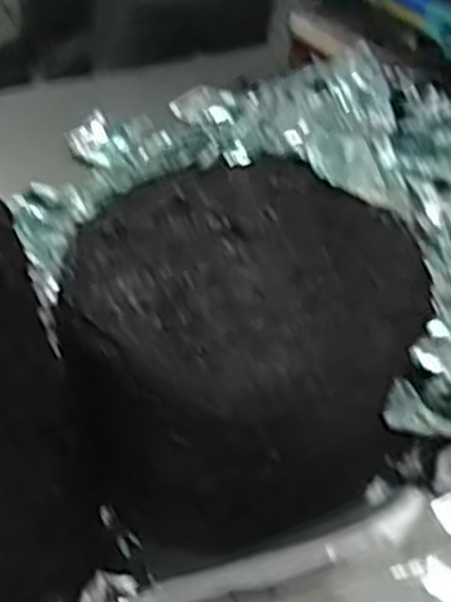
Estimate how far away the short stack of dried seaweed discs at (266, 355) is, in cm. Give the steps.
Endpoints: (244, 167), (244, 548)
Actual size: about 24.4 cm
Size in the image = 548 - 167 = 381 px
Focal length: about 930 px
Distance from the camera = focal length * actual size / size in the image = 930 * 24.4 / 381 = 59.6 cm
